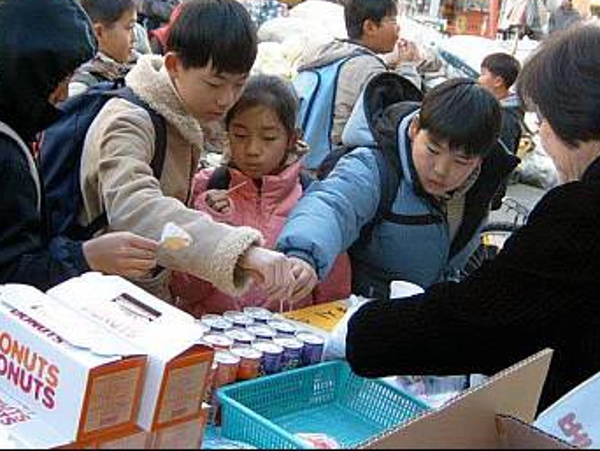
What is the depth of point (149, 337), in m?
1.356
